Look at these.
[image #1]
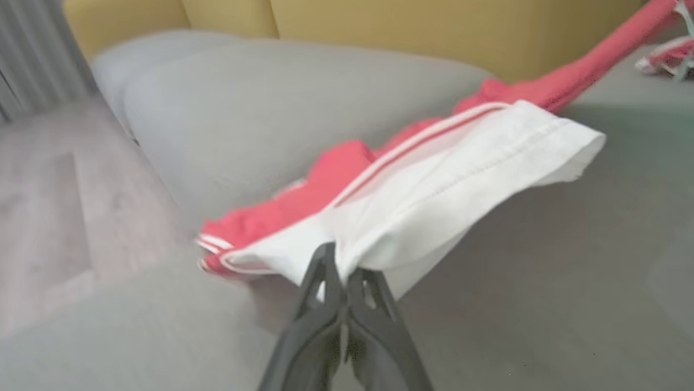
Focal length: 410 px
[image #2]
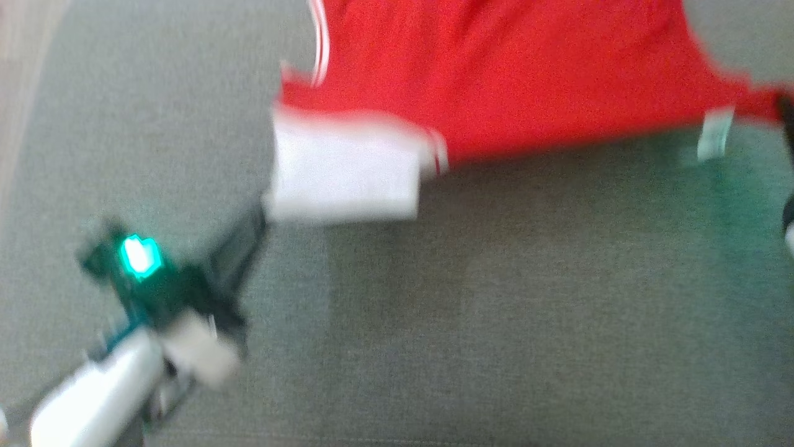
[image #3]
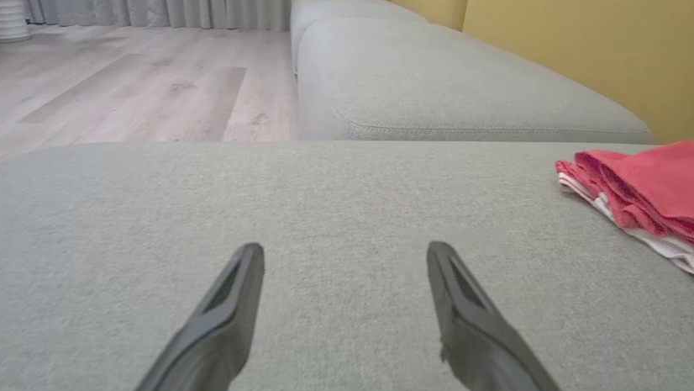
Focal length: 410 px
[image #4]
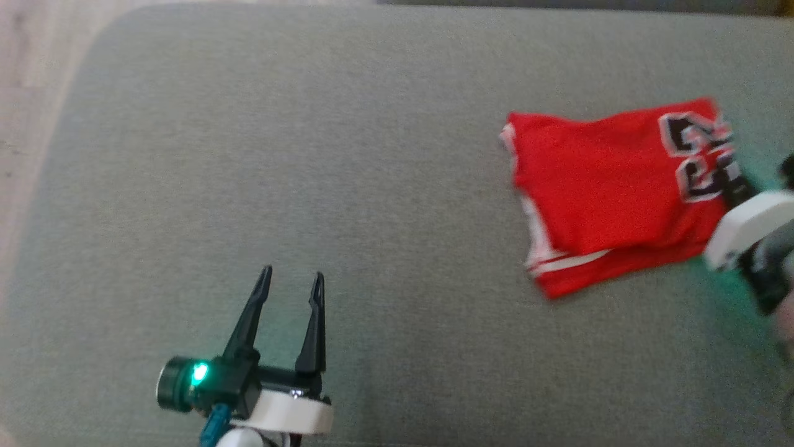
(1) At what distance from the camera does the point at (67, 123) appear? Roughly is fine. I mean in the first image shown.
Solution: 2.5 m.
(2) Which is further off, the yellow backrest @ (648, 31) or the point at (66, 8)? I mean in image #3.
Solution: The point at (66, 8).
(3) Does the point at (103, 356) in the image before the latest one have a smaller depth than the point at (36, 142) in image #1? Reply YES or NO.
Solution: YES.
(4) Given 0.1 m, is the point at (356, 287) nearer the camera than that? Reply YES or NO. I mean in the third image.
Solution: NO.
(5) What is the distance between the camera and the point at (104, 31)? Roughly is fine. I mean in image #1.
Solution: 2.3 m.
